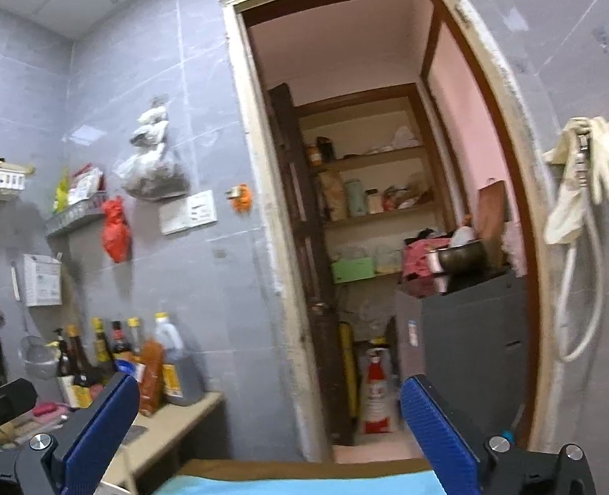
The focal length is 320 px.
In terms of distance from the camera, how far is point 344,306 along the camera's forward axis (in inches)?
78.56

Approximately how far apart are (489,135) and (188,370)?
1.448m

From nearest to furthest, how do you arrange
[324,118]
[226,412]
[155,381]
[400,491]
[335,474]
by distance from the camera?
[400,491] → [335,474] → [155,381] → [226,412] → [324,118]

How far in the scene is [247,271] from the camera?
0.789 m

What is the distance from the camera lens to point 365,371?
182.9cm

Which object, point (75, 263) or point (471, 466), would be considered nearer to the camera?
point (471, 466)

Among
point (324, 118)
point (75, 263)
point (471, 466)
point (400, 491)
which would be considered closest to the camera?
point (471, 466)

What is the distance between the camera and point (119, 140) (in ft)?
2.879

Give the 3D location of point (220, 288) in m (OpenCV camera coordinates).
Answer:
(-0.221, 0.107, 0.801)

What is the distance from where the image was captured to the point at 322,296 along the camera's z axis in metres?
1.565

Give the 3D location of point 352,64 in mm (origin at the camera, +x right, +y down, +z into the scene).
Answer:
(381, -1316, 1968)

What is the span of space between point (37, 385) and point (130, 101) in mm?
990

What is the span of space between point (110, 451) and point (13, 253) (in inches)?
40.95

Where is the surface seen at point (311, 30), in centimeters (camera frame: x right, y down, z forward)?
(8.9, -133.9, 159.6)

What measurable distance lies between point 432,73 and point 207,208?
63.79 inches

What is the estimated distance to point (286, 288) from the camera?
0.779 meters

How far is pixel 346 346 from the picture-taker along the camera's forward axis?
67.40 inches

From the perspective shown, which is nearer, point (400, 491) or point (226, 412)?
point (400, 491)

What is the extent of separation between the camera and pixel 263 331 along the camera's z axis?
0.781 metres

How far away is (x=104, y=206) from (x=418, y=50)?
75.12 inches

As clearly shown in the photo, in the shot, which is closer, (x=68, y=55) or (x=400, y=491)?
(x=400, y=491)

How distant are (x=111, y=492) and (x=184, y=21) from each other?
1275mm

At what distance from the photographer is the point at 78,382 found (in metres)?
0.647
